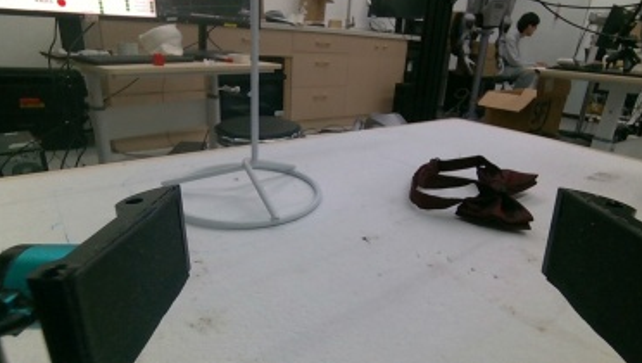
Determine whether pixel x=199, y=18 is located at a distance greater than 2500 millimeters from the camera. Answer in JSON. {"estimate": false}
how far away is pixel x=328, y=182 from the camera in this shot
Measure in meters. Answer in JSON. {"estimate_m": 0.376}
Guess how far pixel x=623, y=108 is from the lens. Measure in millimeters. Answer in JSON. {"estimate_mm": 1782}
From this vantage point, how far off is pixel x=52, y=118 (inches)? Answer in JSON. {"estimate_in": 90.1}
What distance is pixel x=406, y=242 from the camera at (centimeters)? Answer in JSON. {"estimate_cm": 27.2}
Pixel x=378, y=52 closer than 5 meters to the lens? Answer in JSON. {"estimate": true}
